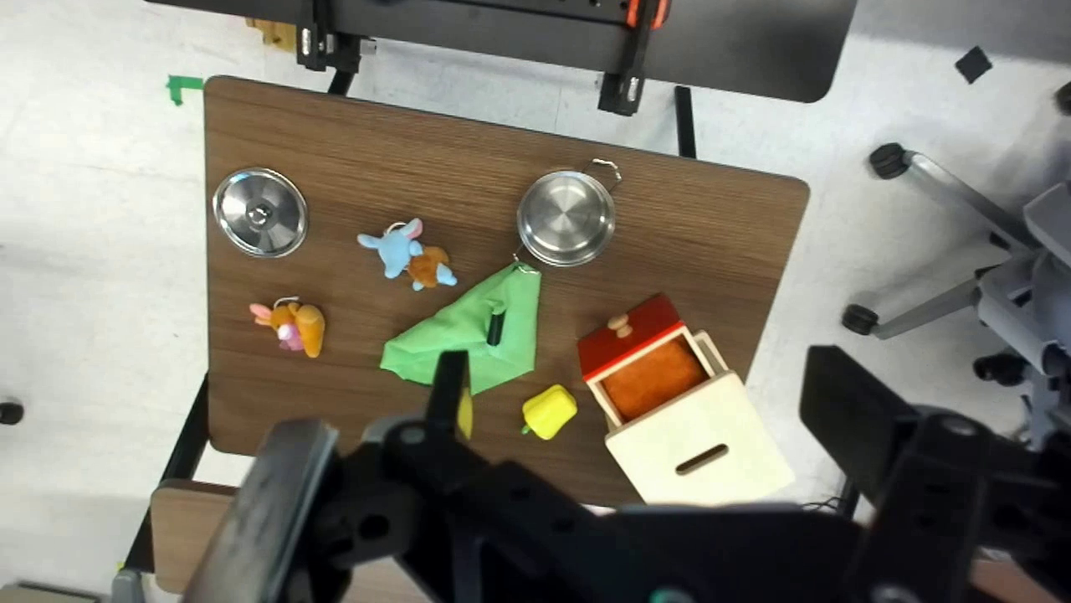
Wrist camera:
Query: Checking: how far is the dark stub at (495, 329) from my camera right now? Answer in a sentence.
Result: The distance between the lens and the dark stub at (495, 329) is 66.1 centimetres.
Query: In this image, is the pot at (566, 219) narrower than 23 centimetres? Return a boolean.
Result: True
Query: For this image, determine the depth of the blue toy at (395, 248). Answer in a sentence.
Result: Seen from the camera, the blue toy at (395, 248) lies at a depth of 64.3 centimetres.
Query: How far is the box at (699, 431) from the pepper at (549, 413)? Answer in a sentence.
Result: The actual distance between the box at (699, 431) and the pepper at (549, 413) is close to 18.3 centimetres.
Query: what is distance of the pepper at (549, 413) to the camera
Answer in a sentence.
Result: From where the picture was taken, the pepper at (549, 413) is about 71.9 centimetres away.
